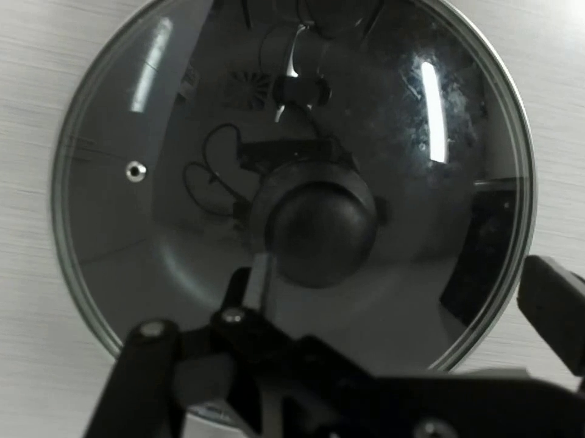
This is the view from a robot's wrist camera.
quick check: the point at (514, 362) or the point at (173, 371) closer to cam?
The point at (173, 371).

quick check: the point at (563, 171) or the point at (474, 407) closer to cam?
The point at (474, 407).

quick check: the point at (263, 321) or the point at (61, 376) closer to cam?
The point at (263, 321).

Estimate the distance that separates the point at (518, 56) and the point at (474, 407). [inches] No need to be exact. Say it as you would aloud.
Thirteen inches.

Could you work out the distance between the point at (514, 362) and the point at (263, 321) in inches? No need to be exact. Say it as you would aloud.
Fourteen inches.

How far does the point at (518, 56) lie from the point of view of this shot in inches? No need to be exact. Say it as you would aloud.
Thirteen inches.

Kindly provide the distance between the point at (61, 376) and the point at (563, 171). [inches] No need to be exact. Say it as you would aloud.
Seventeen inches.

